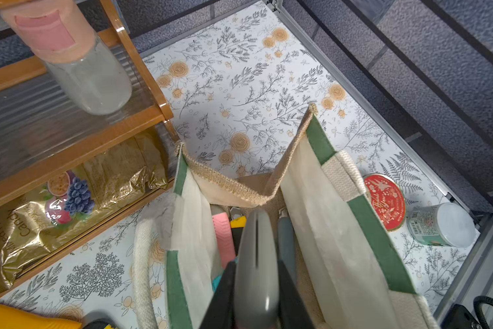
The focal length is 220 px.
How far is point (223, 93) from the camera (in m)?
0.48
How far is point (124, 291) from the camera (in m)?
0.33
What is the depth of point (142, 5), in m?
0.43
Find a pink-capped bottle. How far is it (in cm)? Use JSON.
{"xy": [49, 22], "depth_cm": 16.4}
